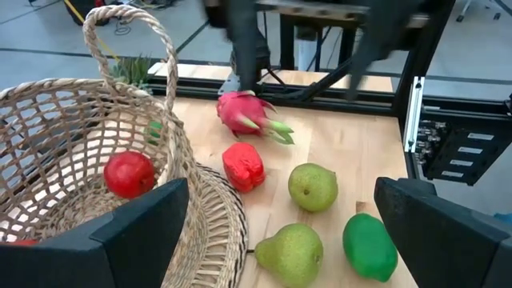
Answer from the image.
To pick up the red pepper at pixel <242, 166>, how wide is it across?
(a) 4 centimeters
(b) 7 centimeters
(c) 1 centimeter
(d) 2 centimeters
b
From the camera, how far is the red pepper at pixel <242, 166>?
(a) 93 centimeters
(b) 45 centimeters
b
